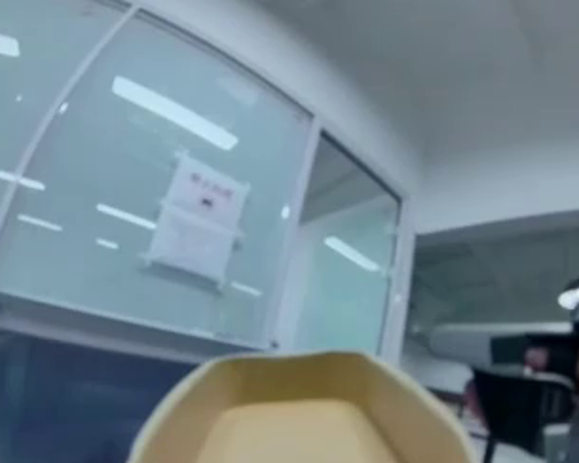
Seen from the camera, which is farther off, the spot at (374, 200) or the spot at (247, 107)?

The spot at (374, 200).

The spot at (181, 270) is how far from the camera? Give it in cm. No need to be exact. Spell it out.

One hundred eight centimetres.

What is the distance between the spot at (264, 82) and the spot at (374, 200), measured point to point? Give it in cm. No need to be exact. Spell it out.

One hundred five centimetres.

